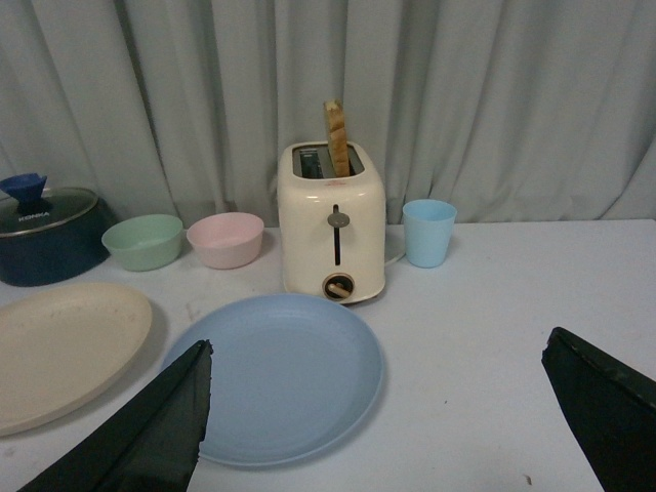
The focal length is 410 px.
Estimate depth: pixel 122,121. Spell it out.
sixty centimetres
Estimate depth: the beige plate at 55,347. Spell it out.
forty-seven centimetres
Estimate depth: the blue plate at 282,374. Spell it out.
forty-three centimetres
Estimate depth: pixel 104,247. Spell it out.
sixty-four centimetres
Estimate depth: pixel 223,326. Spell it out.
forty-eight centimetres
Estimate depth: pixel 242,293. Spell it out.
fifty-six centimetres
